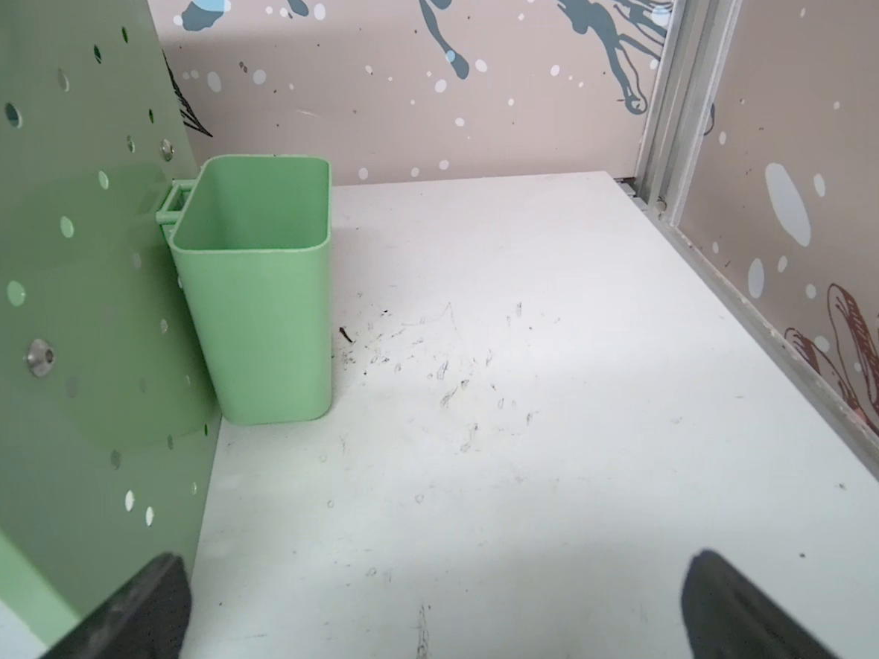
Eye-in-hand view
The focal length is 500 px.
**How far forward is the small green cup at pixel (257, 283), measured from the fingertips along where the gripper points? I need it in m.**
0.118

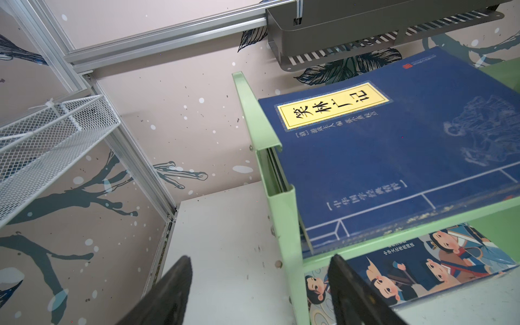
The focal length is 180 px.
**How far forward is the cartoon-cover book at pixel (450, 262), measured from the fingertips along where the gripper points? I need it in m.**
0.075

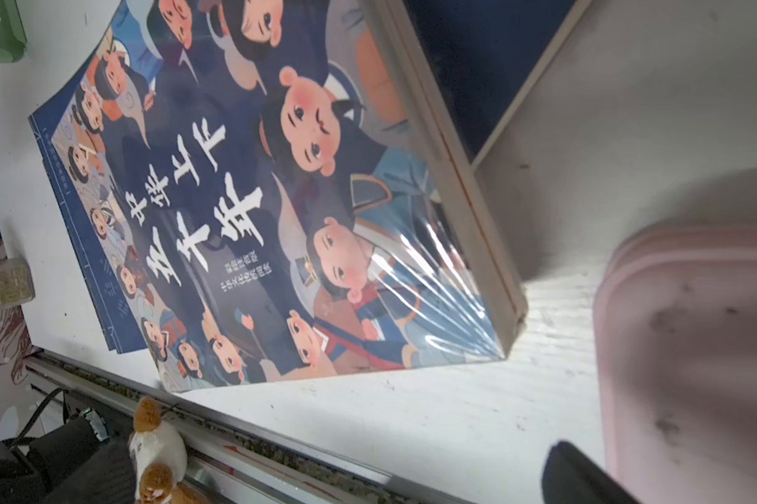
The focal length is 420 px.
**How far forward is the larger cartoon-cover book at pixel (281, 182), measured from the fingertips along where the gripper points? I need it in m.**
0.081

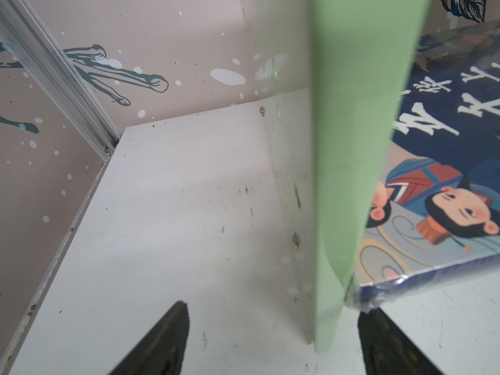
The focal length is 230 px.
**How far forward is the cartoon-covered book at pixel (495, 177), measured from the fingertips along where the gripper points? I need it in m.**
0.026

